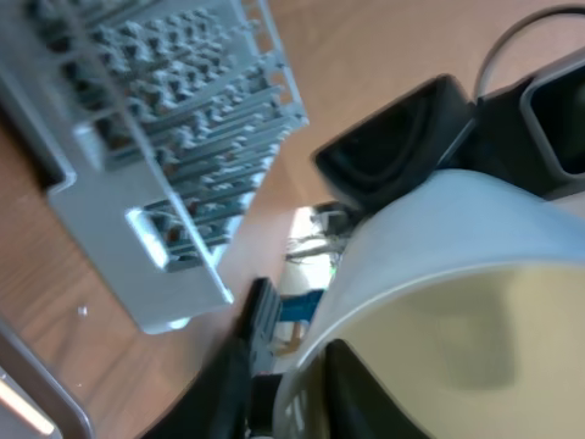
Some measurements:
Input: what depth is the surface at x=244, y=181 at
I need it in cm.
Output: around 49.1 cm
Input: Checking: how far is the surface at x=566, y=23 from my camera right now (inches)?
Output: around 27.0 in
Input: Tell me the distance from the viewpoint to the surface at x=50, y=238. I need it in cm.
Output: around 30.0 cm
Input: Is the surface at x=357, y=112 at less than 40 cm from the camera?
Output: no
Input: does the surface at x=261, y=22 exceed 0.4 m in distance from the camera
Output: yes
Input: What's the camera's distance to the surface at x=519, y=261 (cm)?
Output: around 6.6 cm
